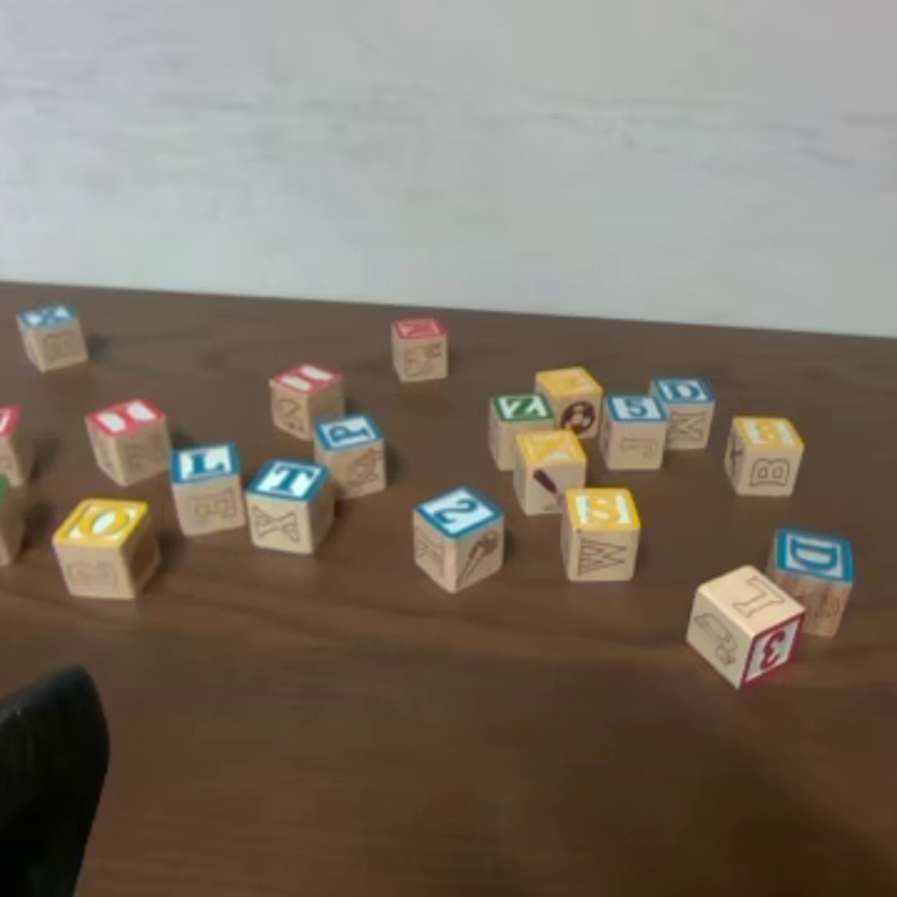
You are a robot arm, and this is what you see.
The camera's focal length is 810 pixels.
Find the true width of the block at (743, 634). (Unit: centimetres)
~4.5 cm

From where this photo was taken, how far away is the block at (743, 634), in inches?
~11.6 in

